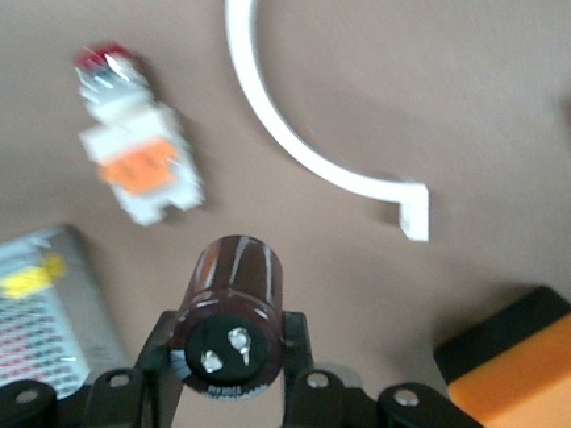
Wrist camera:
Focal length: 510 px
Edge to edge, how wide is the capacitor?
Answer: About 2.8 cm
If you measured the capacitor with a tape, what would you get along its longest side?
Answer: About 5.0 cm
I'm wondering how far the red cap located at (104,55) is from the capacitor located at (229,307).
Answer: About 14.9 cm
